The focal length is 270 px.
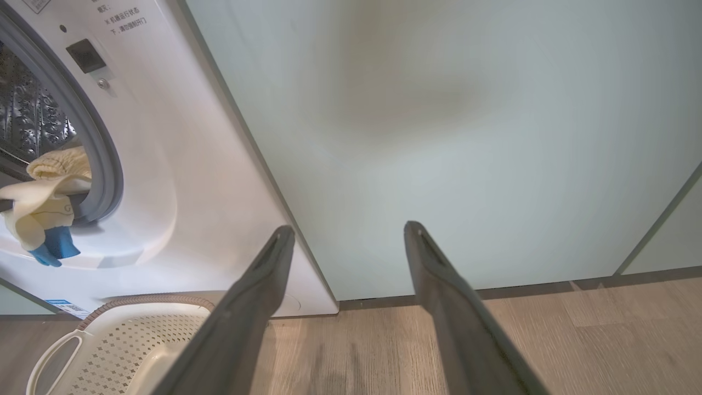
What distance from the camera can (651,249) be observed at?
337mm

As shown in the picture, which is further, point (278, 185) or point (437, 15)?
point (278, 185)

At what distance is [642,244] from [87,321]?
0.86m

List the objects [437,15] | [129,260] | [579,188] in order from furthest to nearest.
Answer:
1. [129,260]
2. [579,188]
3. [437,15]

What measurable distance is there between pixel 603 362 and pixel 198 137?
23.77 inches

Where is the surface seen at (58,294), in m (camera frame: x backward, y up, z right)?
(-0.481, -0.186, -0.566)

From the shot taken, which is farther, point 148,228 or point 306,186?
point 148,228

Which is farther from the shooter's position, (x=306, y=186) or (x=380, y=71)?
(x=306, y=186)

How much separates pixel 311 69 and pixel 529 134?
0.19m

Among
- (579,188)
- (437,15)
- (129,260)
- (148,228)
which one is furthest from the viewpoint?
(129,260)

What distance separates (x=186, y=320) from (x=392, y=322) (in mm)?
370

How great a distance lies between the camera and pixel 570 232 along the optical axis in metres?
0.31

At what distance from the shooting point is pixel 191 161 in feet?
0.82

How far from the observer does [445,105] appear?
0.21 m

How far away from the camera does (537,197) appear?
0.28 metres

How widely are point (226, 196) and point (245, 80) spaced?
5.17 inches

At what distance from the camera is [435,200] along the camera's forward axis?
0.923ft

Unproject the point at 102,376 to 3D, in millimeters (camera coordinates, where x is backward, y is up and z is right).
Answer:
(-445, -315, -444)

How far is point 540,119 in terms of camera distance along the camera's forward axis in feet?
0.71

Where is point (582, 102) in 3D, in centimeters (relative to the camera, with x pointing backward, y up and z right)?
(-20.5, 7.6, 18.1)

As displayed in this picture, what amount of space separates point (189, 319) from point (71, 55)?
429mm

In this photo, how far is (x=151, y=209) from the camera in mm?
326

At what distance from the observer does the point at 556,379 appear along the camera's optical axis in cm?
37.6
